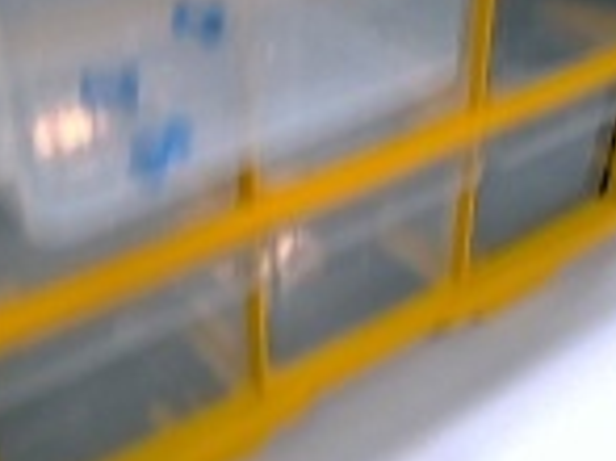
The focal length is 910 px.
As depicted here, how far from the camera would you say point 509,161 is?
42.5 centimetres

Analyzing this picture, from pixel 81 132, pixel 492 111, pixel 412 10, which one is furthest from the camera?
pixel 492 111

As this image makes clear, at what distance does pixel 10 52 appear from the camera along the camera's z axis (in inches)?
5.98

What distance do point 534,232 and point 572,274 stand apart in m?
0.032

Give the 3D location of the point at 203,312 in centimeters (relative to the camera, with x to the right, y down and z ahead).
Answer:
(-4.2, 3.2, 36.1)

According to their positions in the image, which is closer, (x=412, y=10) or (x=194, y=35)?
(x=194, y=35)

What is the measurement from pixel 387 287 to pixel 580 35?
149 millimetres

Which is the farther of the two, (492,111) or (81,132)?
(492,111)

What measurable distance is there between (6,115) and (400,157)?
0.796 feet

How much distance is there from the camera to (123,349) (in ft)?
1.129

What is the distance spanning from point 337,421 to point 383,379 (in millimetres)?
34

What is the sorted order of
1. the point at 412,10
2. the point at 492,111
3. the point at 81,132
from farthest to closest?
the point at 492,111 > the point at 412,10 > the point at 81,132

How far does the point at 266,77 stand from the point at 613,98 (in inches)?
12.58

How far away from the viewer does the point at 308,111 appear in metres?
0.202

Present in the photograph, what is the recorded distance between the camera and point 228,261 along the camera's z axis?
34.2cm

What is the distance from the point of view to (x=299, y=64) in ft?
0.635

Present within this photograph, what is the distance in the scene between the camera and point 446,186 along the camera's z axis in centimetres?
40.5

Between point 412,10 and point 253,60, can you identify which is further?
point 412,10

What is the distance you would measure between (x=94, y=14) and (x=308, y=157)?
0.205m

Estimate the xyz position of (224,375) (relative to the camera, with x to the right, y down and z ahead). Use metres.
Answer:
(-0.036, 0.060, 0.385)

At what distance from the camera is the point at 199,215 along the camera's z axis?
334 millimetres

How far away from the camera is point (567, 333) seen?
0.465 meters

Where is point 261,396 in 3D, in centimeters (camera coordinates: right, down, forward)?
(-2.1, 7.1, 39.6)
